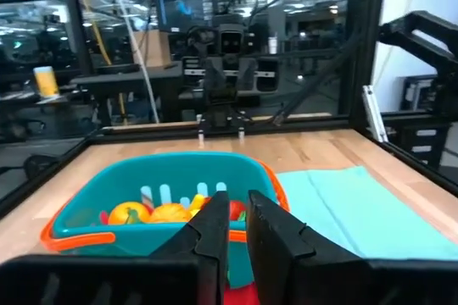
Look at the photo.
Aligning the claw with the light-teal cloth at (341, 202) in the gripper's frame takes 18.6 cm right and 15.5 cm down.
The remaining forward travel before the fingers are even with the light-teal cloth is 27.4 cm.
